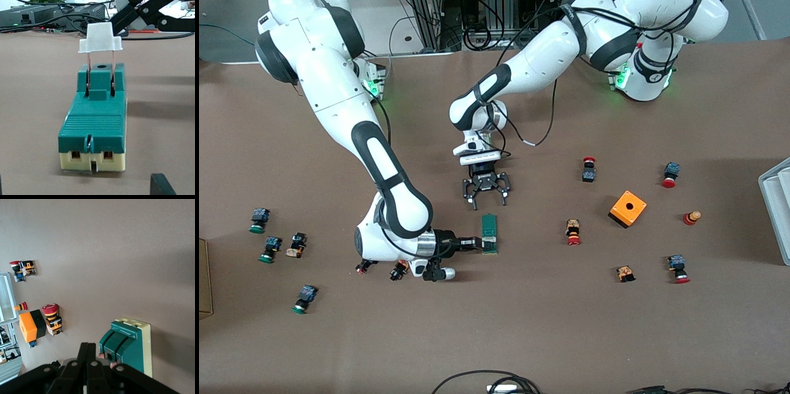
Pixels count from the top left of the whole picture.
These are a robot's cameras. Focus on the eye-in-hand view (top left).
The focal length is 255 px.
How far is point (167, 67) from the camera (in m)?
0.382
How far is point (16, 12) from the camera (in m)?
0.760
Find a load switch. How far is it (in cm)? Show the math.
Position in the image: (93, 123)
Opposite edges: (91, 171), (95, 23)
Apparent span = sqrt((95 - 91)^2 + (171 - 23)^2) = 148 px
Physical span ≈ 10.9 cm
Distance from the camera = focal length * physical span / apparent span = 255 * 10.9 / 148 = 18.8 cm
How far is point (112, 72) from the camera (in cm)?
23.4
